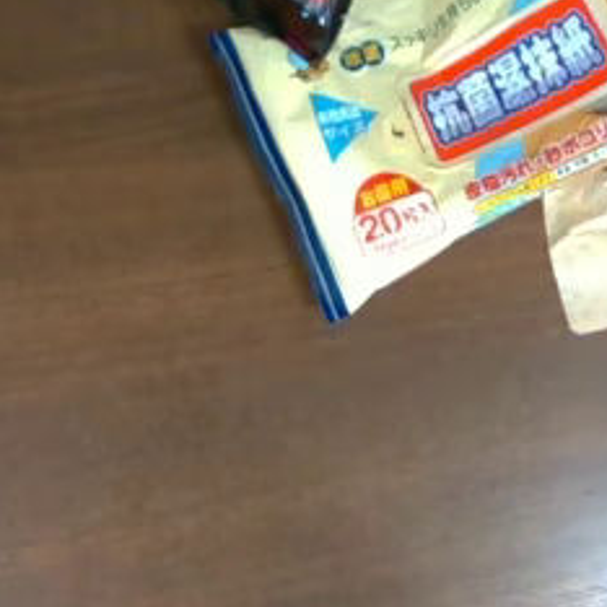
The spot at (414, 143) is 0.035 m above the table.
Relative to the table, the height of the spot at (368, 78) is 0.023 m.
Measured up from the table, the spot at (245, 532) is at 0.000 m.
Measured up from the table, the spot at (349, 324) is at 0.000 m.
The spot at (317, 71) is 0.021 m above the table.
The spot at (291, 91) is 0.020 m above the table.
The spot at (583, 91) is 0.066 m above the table.
